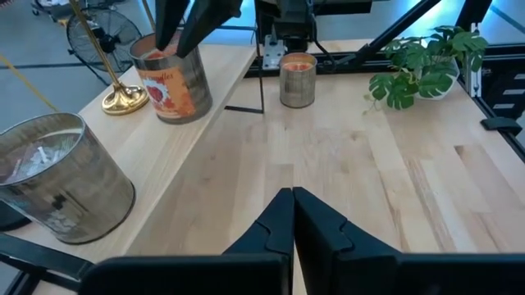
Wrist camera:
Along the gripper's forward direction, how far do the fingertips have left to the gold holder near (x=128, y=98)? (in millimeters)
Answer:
roughly 274 millimeters
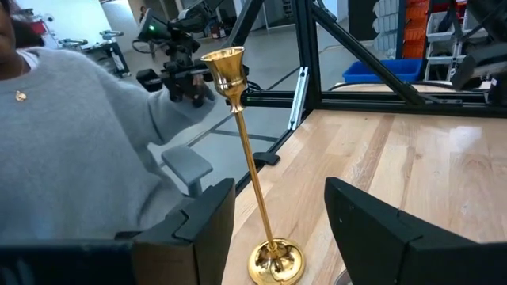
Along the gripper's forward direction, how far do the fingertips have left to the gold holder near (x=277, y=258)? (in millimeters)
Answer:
roughly 129 millimeters
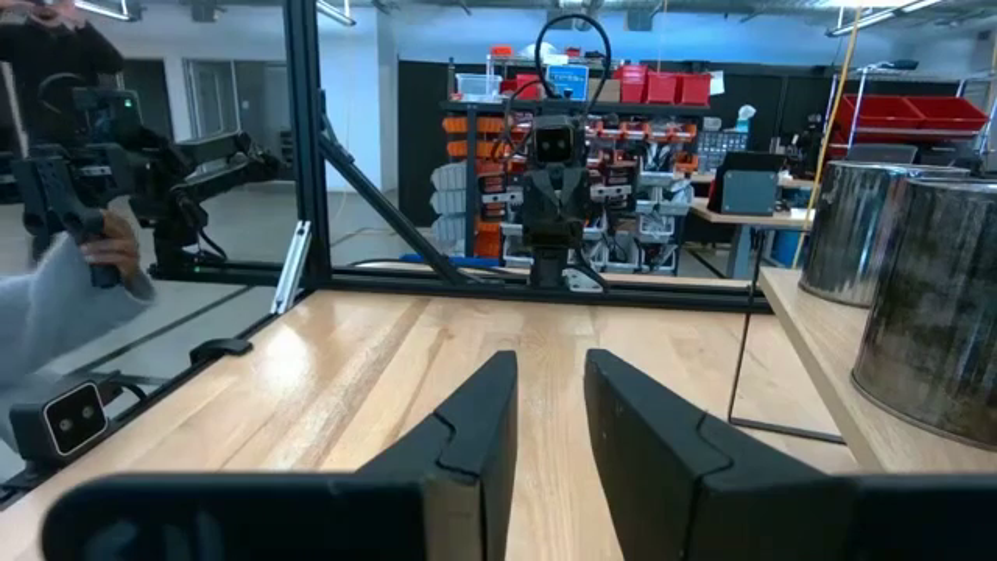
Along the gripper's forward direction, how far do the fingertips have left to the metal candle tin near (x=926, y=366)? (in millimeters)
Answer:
roughly 60 millimeters
